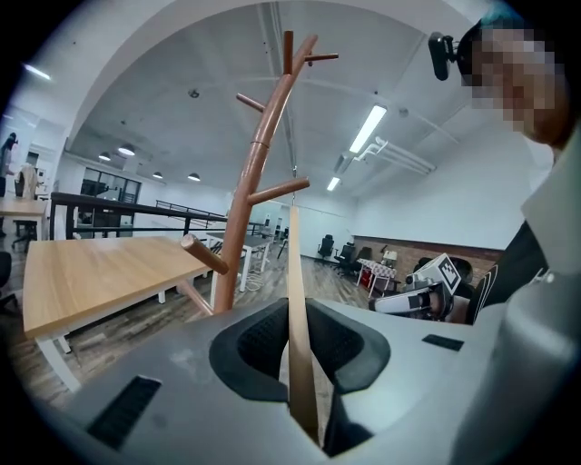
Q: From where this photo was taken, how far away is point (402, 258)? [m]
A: About 2.40 metres
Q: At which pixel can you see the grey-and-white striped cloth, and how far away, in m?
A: Not in frame
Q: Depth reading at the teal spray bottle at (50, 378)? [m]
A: Teal spray bottle not found
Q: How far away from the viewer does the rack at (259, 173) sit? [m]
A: About 0.19 metres
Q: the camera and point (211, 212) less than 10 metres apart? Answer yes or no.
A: Yes
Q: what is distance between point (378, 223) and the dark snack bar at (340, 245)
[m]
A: Not in frame
